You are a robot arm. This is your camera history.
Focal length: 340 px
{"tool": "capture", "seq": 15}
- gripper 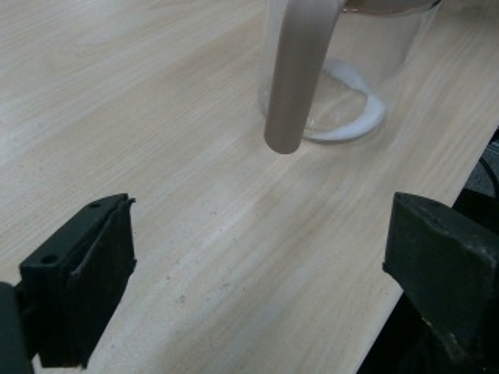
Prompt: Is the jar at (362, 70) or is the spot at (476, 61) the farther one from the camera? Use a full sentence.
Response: Of the jar at (362, 70) and the spot at (476, 61), the one with the larger depth is the spot at (476, 61).

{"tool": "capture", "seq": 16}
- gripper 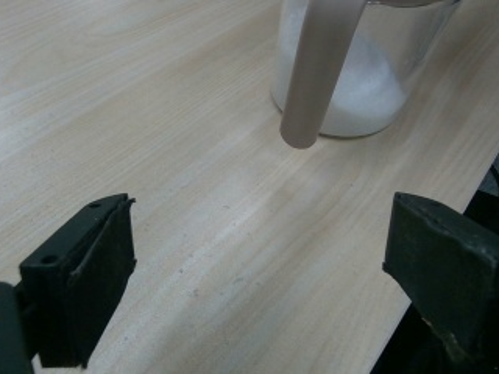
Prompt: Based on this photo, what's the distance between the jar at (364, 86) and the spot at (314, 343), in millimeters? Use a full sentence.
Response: From the jar at (364, 86) to the spot at (314, 343) it is 119 millimetres.

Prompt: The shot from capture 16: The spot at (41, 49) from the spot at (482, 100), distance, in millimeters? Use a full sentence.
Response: distance from the spot at (41, 49) to the spot at (482, 100) is roughly 295 millimetres

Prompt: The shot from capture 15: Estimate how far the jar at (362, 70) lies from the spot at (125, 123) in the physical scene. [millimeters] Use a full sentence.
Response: Measured in 3D, the distance from the spot at (125, 123) to the jar at (362, 70) is 131 millimetres.

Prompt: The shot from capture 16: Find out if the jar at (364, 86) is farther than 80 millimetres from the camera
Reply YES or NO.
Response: YES

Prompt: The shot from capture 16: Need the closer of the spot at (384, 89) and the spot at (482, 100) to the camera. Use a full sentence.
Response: Measured from the camera, the closer of the spot at (384, 89) and the spot at (482, 100) is the spot at (384, 89).

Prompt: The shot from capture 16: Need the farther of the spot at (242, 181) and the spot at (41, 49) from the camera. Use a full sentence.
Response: Comparing how far the spot at (242, 181) and the spot at (41, 49) are from the camera, the farther is the spot at (41, 49).

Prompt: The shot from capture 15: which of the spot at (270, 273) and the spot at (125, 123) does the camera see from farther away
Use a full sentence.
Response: Of the spot at (270, 273) and the spot at (125, 123), the one farther from the camera is the spot at (125, 123).

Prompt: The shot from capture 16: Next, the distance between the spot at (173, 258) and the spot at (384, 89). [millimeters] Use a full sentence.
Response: distance from the spot at (173, 258) to the spot at (384, 89) is roughly 132 millimetres

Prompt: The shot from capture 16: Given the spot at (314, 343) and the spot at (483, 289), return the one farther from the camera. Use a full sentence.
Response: Out of the spot at (314, 343) and the spot at (483, 289), the one further from the camera is the spot at (314, 343).

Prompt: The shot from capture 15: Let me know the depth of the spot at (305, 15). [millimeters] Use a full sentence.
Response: The spot at (305, 15) has a depth from the camera of 114 millimetres.

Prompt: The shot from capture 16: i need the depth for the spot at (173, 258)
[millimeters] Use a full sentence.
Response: The spot at (173, 258) is at a depth of 145 millimetres.

